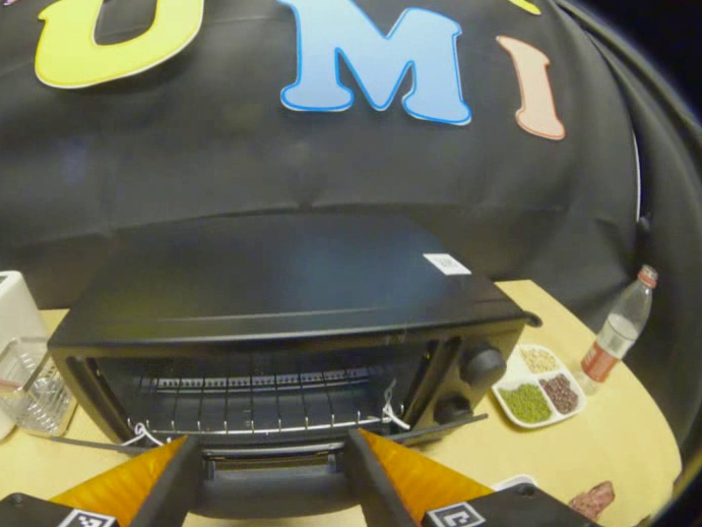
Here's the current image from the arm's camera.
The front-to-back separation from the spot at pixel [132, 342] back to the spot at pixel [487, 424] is 17.9 centimeters.
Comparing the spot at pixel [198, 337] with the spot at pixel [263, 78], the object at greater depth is the spot at pixel [263, 78].
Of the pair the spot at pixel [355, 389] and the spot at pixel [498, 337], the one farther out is the spot at pixel [355, 389].
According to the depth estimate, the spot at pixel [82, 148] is 34.7 centimeters from the camera.
